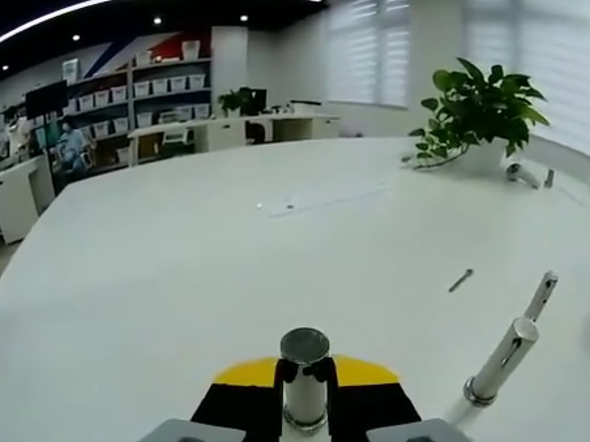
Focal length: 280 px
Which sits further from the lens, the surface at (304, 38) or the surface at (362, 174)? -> surface at (304, 38)
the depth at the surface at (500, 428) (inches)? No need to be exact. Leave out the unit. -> 4
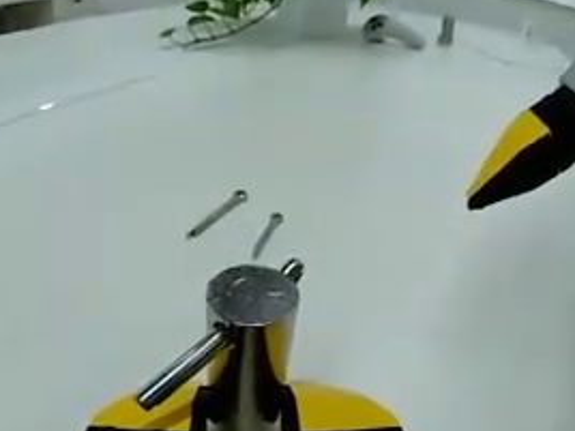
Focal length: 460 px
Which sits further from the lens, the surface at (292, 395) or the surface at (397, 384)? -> surface at (397, 384)
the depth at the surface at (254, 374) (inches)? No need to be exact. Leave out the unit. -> 4
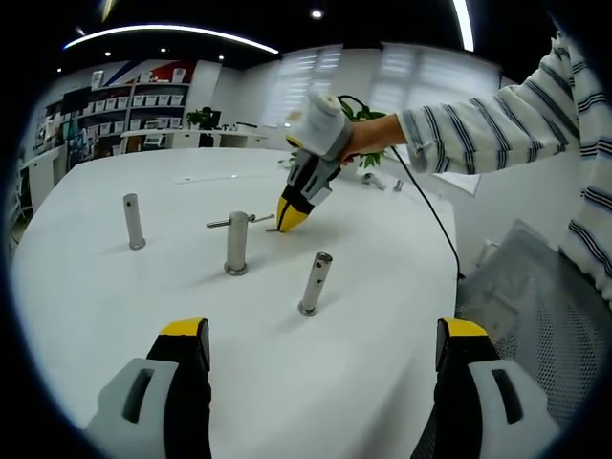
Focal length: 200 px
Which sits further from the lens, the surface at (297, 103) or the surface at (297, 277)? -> surface at (297, 103)
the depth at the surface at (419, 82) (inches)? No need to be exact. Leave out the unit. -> 72
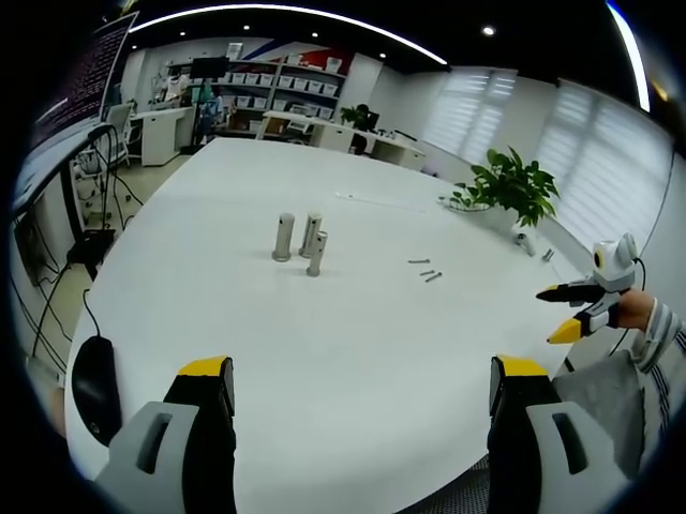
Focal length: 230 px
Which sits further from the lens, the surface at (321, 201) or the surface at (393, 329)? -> surface at (321, 201)
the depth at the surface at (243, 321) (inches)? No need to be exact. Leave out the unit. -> 8
